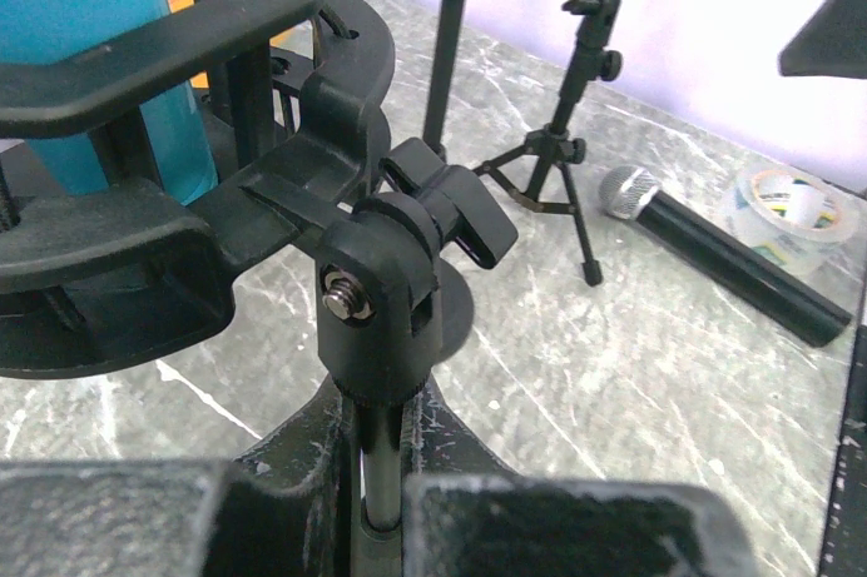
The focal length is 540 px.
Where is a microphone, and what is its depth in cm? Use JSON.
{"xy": [724, 259], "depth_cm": 46.8}
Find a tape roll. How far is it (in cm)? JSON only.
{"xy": [791, 218], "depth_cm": 50.2}
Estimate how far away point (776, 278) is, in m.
0.453
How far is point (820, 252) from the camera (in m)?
0.489
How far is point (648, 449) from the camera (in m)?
0.376
